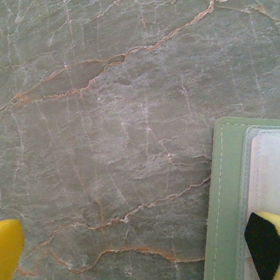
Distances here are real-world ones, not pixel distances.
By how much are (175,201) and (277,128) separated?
0.06m

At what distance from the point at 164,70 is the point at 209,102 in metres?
0.03

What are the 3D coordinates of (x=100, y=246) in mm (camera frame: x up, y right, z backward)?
(-55, -20, -117)

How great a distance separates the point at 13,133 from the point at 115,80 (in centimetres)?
7.2

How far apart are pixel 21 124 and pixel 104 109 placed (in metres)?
0.06

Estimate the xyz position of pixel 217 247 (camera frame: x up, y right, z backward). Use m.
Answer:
(-0.049, 0.035, -0.105)

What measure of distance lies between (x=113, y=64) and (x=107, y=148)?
0.05m

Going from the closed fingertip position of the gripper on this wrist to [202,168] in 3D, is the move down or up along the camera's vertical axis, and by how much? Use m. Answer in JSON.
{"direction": "up", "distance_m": 0.021}

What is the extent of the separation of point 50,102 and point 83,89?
2.2cm

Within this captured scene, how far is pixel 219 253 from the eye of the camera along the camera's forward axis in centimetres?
10.4

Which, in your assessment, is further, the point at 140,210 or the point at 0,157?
the point at 0,157

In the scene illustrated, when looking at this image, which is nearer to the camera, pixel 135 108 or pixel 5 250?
pixel 5 250

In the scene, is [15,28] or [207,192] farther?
[15,28]

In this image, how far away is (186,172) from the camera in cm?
11.2

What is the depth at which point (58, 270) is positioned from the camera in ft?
0.40

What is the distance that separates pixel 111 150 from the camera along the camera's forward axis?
0.403ft

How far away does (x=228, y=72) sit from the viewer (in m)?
0.11

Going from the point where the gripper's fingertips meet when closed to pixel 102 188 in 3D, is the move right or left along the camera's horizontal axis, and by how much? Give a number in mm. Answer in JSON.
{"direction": "left", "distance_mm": 18}

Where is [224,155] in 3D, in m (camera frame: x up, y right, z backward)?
(-0.008, 0.040, -0.110)

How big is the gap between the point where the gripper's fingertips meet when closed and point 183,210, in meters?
0.03

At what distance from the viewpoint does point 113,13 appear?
0.13m

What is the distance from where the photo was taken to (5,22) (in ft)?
0.50

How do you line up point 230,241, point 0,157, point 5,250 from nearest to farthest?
point 5,250 < point 230,241 < point 0,157

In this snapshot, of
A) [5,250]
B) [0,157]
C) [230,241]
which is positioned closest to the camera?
[5,250]

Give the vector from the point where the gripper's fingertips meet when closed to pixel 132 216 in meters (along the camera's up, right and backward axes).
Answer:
(-0.004, -0.001, -0.022)

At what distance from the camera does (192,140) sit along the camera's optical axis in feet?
0.37

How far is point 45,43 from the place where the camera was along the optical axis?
0.14m
